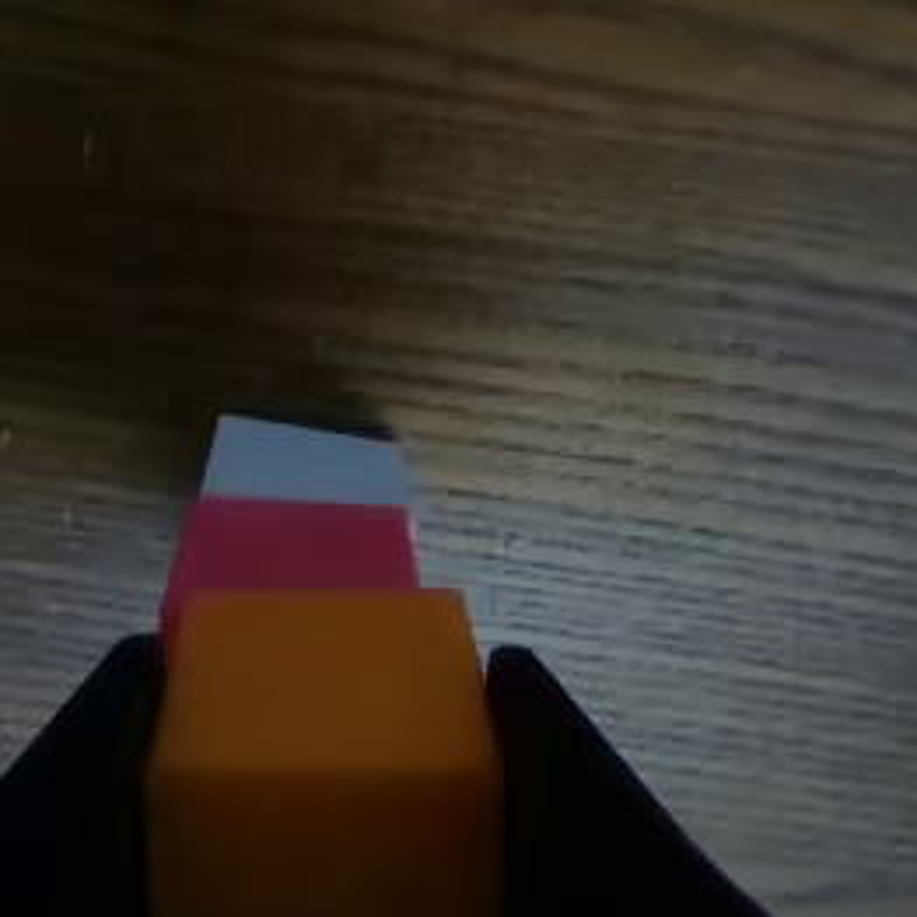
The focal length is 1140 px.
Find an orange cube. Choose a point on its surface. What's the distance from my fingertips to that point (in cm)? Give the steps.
Where the fingertips would meet: at (313, 716), depth ~ 9.6 cm
Orange cube: at (323, 761), depth ~ 8.2 cm
Forward = object depth - fingertip depth = 8.2 - 9.6 = -1.4 cm
Right of the fingertips ~ 0.1 cm
Down from the fingertips ~ -0.2 cm
Total distance = sqrt(forward**2 + right**2 + down**2) = sqrt((-1.4)**2 + 0.1**2 + (-0.2)**2) = 1.4 cm
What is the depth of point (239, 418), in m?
0.156
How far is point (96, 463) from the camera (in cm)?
16.0
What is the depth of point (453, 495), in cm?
16.1
